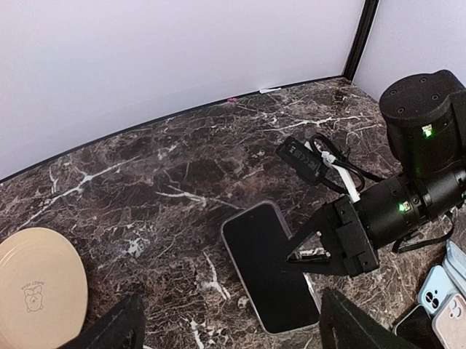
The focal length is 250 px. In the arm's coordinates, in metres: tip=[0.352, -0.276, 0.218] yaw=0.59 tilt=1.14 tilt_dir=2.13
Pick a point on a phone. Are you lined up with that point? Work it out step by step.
Phone: pixel (287, 310)
Going straight down, the gripper lands at: (220, 340)
Error right in the image ≈ 0.075 m
Error up in the image ≈ 0.030 m
Image right, in the arm's axes = (cos(yaw), sin(yaw)) = (cos(0.59), sin(0.59)) = (0.831, 0.556)
Image up, in the arm's axes = (-sin(yaw), cos(yaw)) = (-0.556, 0.831)
Move = error right × image right + error up × image up = 0.075 × (0.831, 0.556) + 0.030 × (-0.556, 0.831) = (0.046, 0.067) m
New position = tip + move = (0.352, -0.276) + (0.046, 0.067) = (0.398, -0.209) m
Length of the move = √(0.046² + 0.067²) = 0.081 m
Lined up (within 0.02 m)? 0.081 ≥ 0.02, so no
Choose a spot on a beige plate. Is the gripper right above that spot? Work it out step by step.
Beige plate: pixel (42, 275)
Going straight down, the gripper lands at: (220, 340)
Error right in the image ≈ -0.251 m
Error up in the image ≈ 0.050 m
Image right, in the arm's axes = (cos(yaw), sin(yaw)) = (cos(0.59), sin(0.59)) = (0.831, 0.556)
Image up, in the arm's axes = (-sin(yaw), cos(yaw)) = (-0.556, 0.831)
Move = error right × image right + error up × image up = -0.251 × (0.831, 0.556) + 0.050 × (-0.556, 0.831) = (-0.236, -0.098) m
New position = tip + move = (0.352, -0.276) + (-0.236, -0.098) = (0.116, -0.374) m
Length of the move = √((-0.236)² + (-0.098)²) = 0.256 m
Lined up (within 0.02 m)? 0.256 ≥ 0.02, so no
